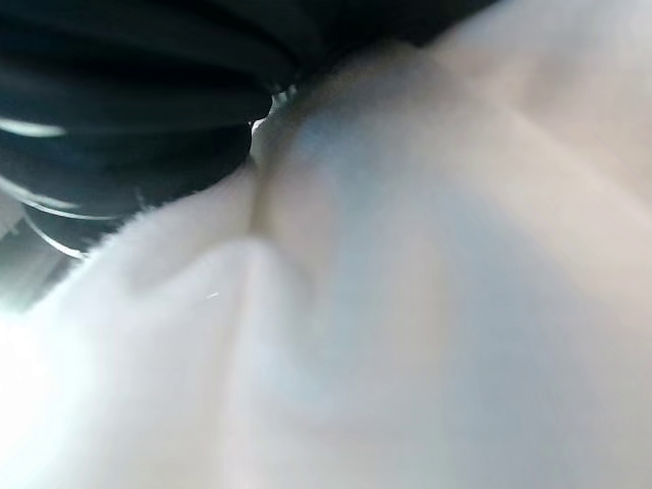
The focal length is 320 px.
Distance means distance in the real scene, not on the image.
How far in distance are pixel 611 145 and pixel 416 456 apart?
6.9 cm

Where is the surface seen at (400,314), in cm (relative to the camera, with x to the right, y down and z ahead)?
(1.8, 1.1, 6.2)

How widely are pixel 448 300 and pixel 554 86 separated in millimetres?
50

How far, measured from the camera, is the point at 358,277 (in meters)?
0.066

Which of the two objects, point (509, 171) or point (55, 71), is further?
point (509, 171)

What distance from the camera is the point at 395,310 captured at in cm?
6.3

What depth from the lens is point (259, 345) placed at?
6.2cm

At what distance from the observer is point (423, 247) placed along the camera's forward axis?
0.065 meters

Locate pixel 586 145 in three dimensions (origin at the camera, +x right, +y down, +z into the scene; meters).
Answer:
(0.055, -0.023, 0.063)

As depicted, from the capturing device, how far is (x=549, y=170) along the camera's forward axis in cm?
6.4

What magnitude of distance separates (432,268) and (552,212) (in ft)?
0.080

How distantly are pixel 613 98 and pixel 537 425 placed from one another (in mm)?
64

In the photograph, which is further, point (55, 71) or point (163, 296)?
point (163, 296)

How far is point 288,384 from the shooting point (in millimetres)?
59

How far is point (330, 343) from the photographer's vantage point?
6.2 cm

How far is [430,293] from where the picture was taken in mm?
63
